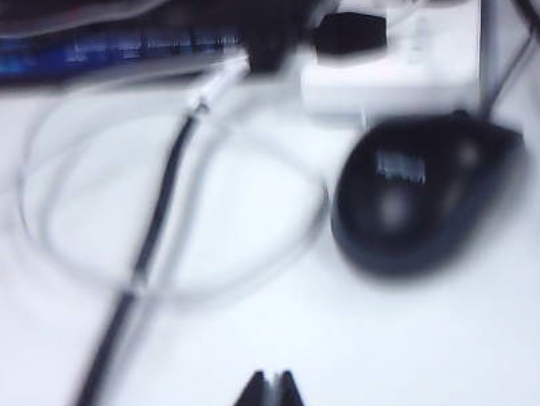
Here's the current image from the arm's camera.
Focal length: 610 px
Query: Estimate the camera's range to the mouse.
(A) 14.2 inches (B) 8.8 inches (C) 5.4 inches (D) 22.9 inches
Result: B
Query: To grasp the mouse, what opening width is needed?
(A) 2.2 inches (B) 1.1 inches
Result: A
